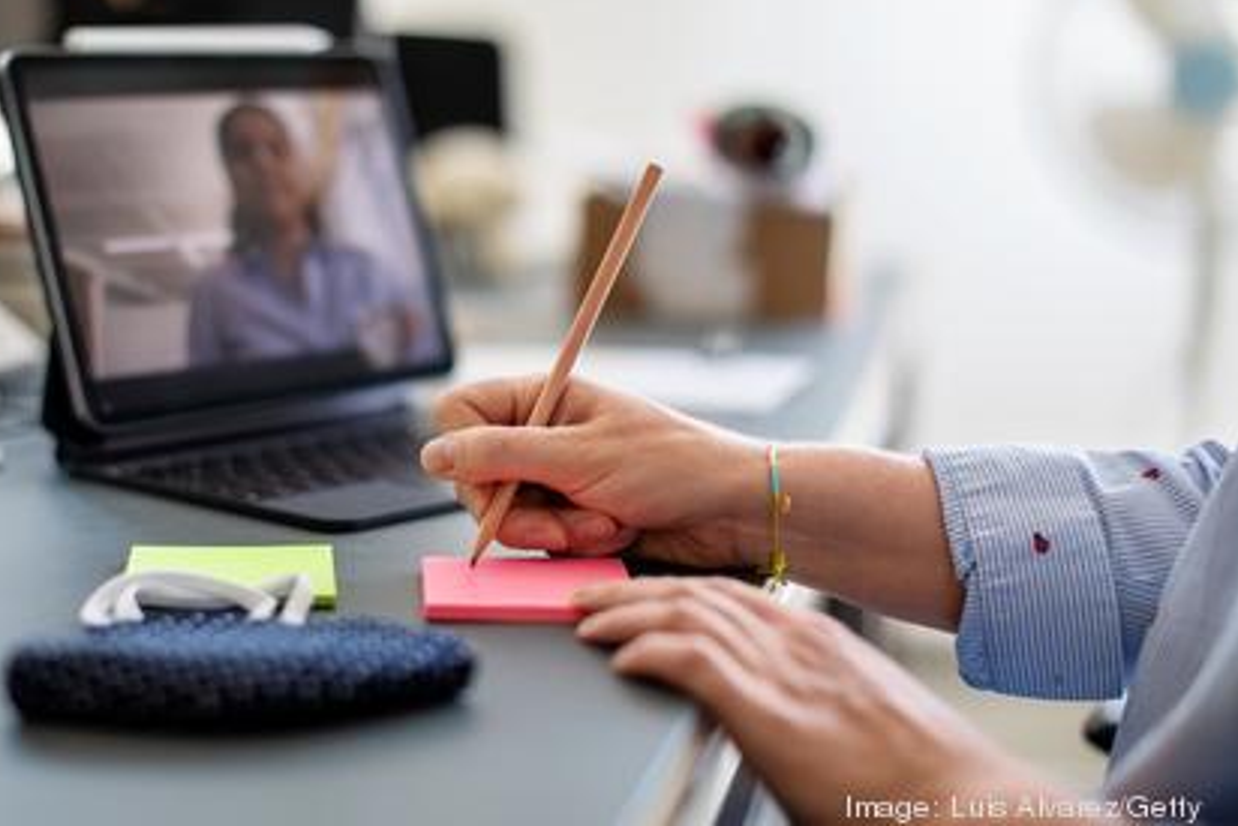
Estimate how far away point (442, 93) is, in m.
2.723
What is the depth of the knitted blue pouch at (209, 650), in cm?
66.4
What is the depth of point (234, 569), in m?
0.866
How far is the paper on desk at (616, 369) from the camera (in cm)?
152.9
